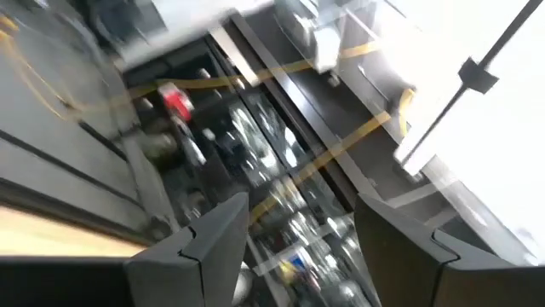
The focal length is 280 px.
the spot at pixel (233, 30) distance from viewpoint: 374.2 centimetres
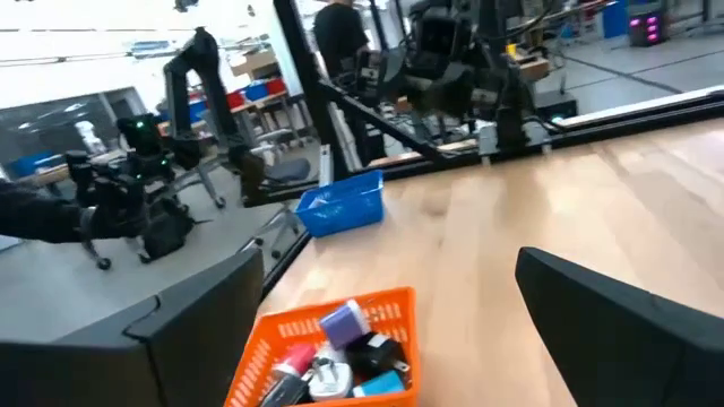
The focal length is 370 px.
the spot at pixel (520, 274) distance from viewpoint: 10.6 centimetres
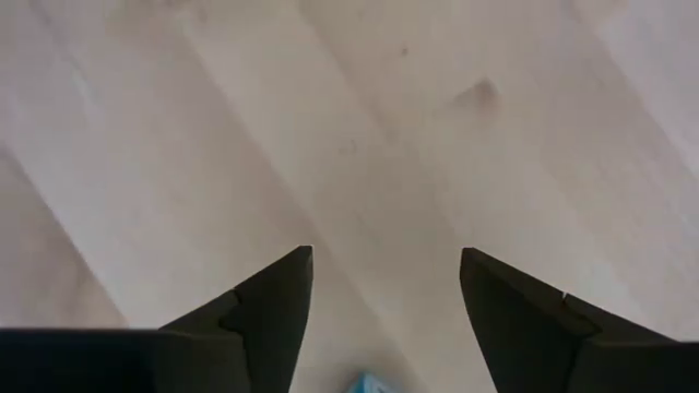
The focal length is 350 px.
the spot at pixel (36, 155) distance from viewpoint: 16.0 centimetres
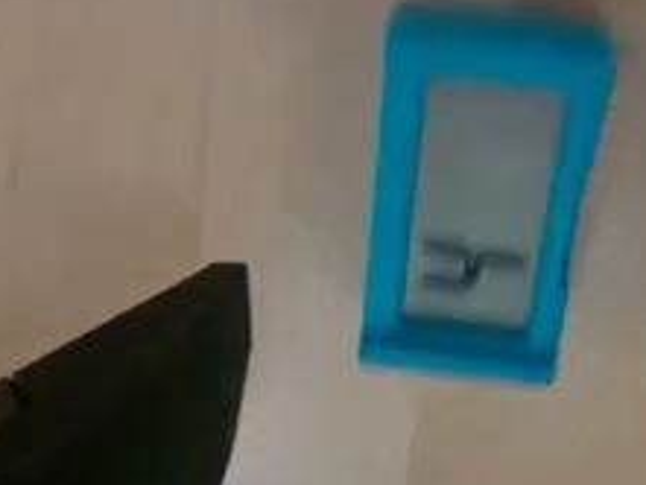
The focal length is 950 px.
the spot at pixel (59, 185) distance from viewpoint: 17.8 centimetres
